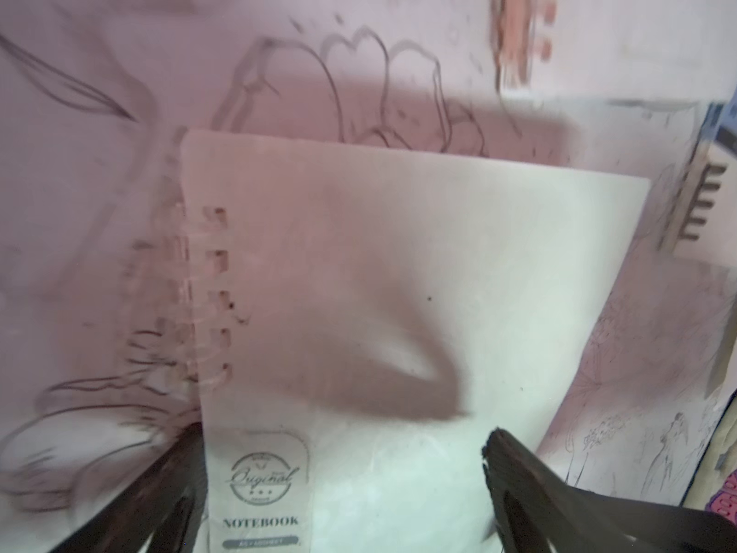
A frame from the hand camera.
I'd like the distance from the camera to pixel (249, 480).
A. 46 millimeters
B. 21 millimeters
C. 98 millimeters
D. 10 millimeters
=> C.
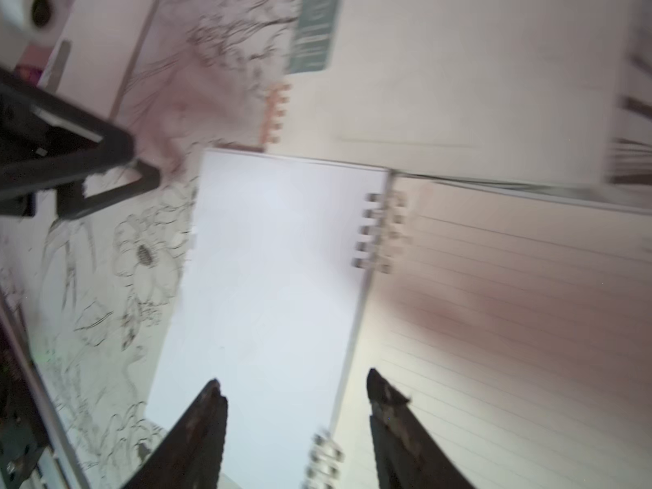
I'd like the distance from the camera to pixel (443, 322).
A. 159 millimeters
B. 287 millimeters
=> A.
